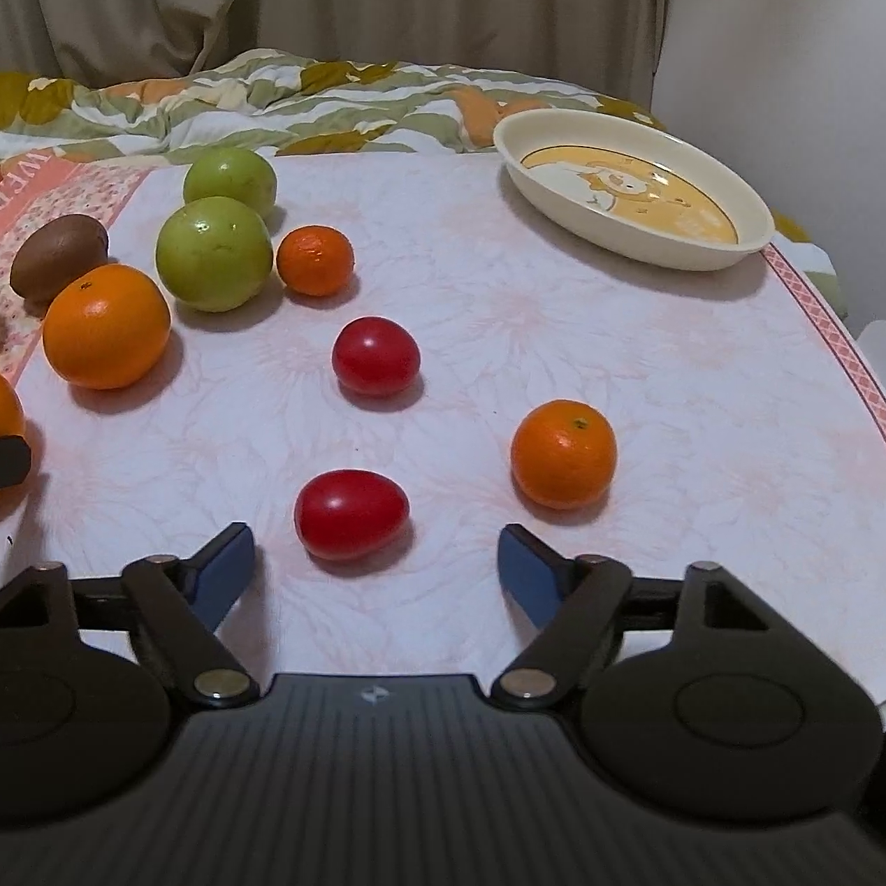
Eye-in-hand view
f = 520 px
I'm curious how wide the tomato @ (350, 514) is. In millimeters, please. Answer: 36 millimeters.
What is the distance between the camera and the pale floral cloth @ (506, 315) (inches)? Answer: 9.4 inches.
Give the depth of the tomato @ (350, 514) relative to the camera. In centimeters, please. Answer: 15.1 centimeters.
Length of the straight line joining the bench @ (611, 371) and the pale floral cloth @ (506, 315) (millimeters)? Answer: 56 millimeters.
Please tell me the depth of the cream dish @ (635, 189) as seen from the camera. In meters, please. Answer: 0.322 meters.
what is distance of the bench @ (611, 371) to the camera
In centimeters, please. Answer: 21.6 centimeters.
